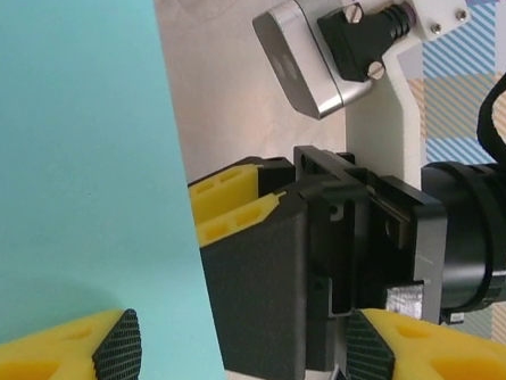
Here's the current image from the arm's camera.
Question: Distance between end-effector fingertips and the paper at x=36, y=206? [centimetres] Number only.
Answer: 4.9

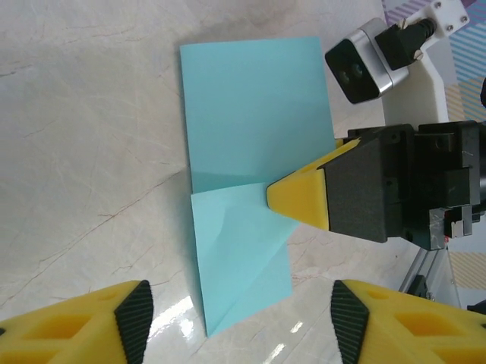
Question: Distance between end-effector fingertips and the paper at x=259, y=123? [centimetres] Number only.
Answer: 13.2

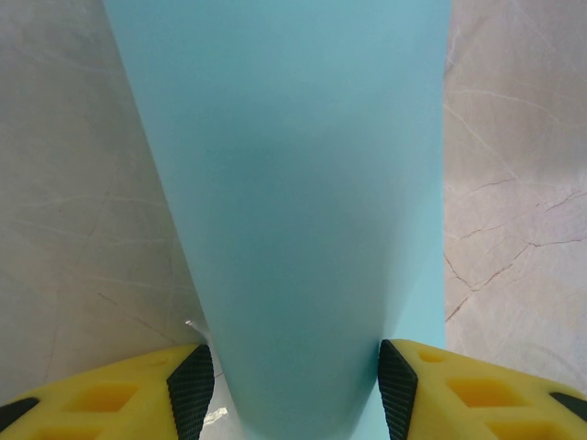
Question: Distance between end-effector fingertips and the turquoise paper sheet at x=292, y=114? [centimetres] Number only.
Answer: 6.1

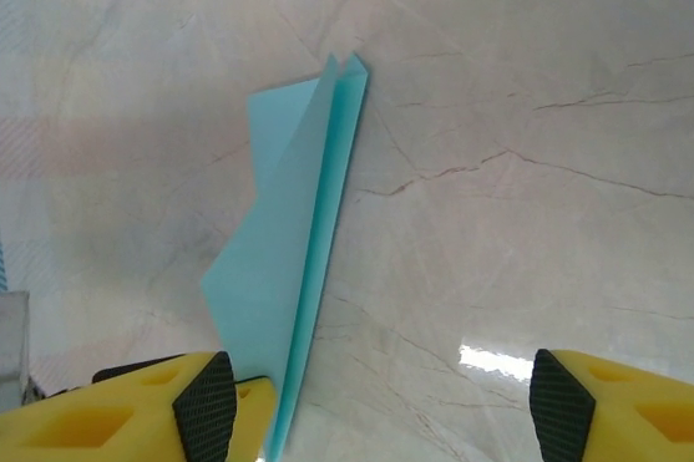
Question: Distance between end-effector fingertips and the paper at x=264, y=282? [centimetres] Number only.
Answer: 11.2

